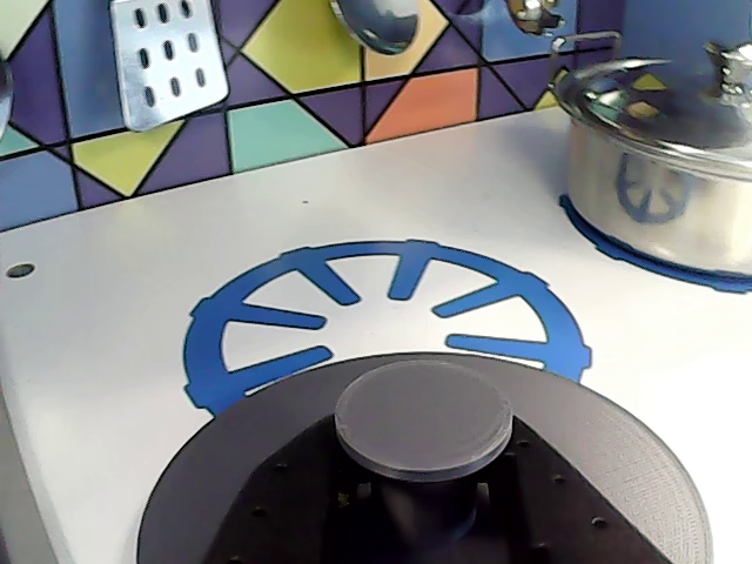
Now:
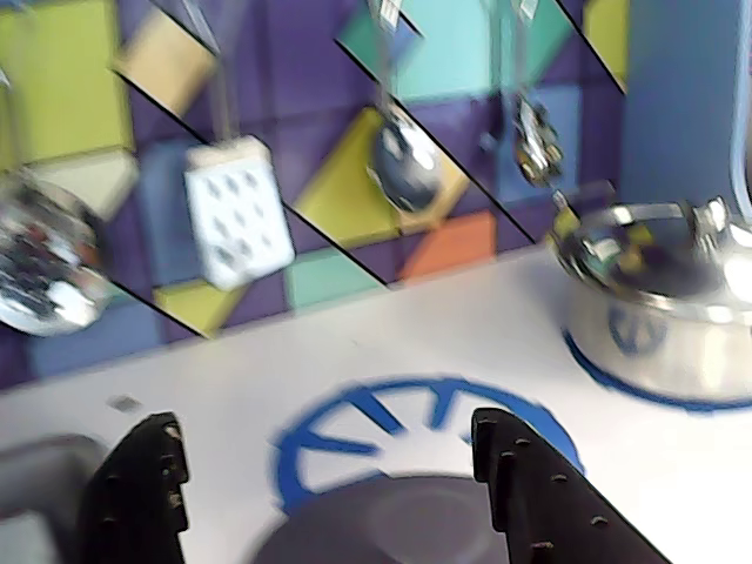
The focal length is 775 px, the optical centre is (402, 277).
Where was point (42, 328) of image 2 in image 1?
out of view
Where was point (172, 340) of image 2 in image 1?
[91, 202]
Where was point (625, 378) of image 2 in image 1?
[637, 247]
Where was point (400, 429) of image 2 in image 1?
[358, 302]
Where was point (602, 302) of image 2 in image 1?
[612, 155]
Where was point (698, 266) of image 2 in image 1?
[727, 118]
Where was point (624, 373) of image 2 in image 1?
[636, 240]
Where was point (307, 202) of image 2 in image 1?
[255, 40]
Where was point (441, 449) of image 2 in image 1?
[408, 324]
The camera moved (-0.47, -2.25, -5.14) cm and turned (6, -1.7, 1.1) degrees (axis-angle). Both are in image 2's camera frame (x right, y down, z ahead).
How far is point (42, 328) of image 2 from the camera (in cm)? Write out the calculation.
In image 1: out of view, so can't triangulate
Depth ≈ 26.4 cm
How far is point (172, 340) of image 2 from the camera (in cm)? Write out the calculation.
In image 1: (91, 202)
Lens distortion: too large to triangulate
Depth ≈ 31.9 cm
